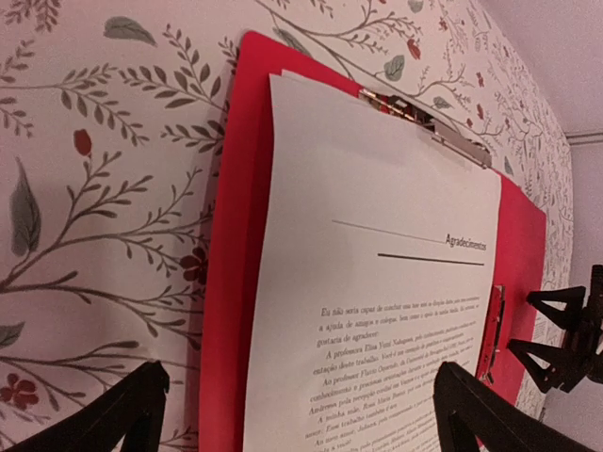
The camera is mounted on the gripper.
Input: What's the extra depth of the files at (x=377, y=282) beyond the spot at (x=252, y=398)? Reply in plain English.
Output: 40 millimeters more distance.
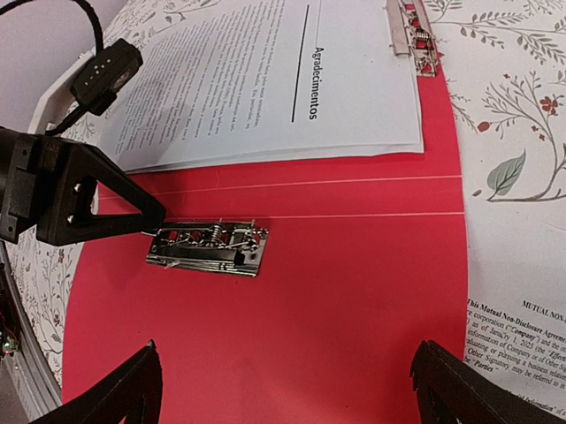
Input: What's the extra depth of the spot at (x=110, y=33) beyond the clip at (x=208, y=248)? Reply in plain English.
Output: 277 millimeters more distance.
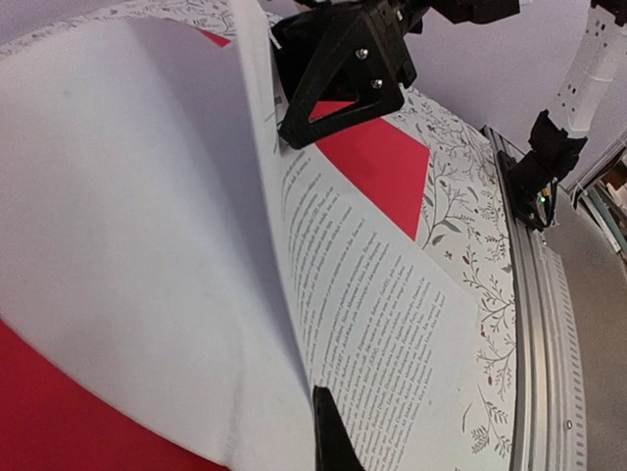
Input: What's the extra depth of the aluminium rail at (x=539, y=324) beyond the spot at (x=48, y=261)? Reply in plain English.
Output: 157 millimeters more distance.
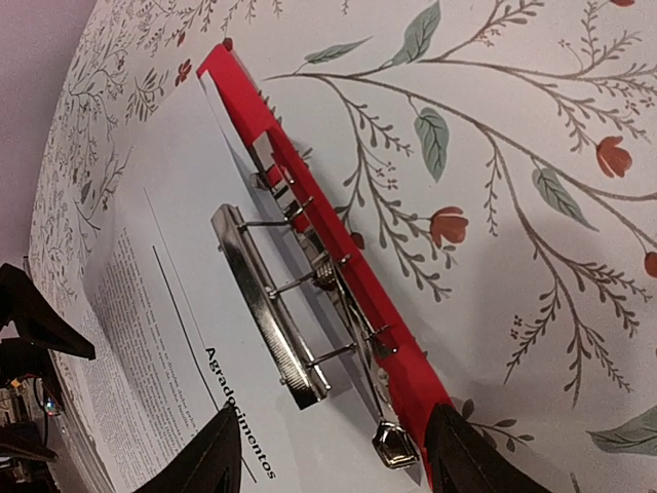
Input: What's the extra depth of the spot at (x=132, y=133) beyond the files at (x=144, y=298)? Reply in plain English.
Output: 28 millimeters more distance.
